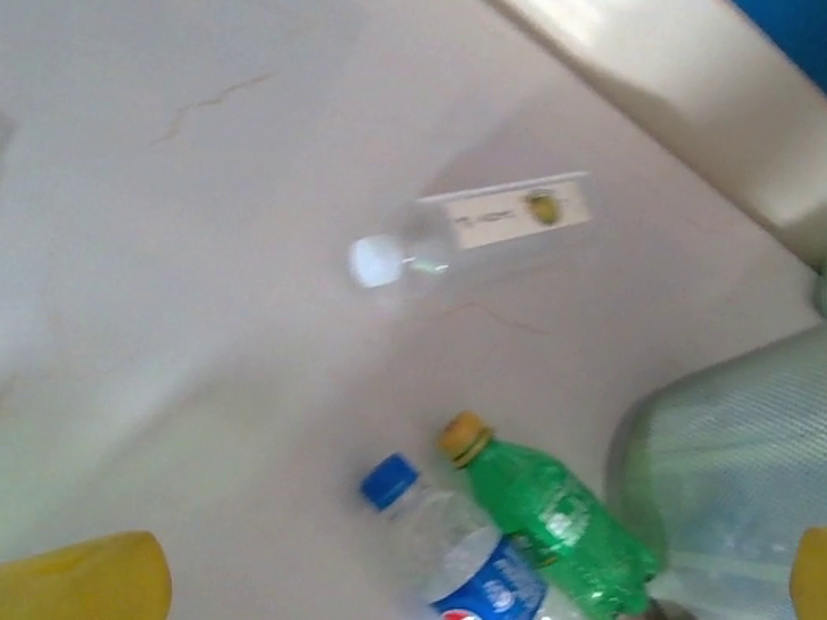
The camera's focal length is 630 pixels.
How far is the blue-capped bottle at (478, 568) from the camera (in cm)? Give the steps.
Physical size ≈ 5.2 cm
Edges: (434, 610), (508, 542)
Apparent size = sqrt((508 - 434)^2 + (610 - 542)^2) = 100 px
Distance = focal length * physical size / apparent size = 630 * 5.2 / 100 = 32.8 cm
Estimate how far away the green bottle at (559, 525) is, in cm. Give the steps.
Physical size ≈ 16.7 cm
Edges: (454, 420), (644, 610)
Apparent size = sqrt((644 - 454)^2 + (610 - 420)^2) = 269 px
Distance = focal length * physical size / apparent size = 630 * 16.7 / 269 = 39.1 cm
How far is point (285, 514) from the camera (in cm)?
33.7
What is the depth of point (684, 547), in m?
0.39
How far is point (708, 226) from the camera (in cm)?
64.4
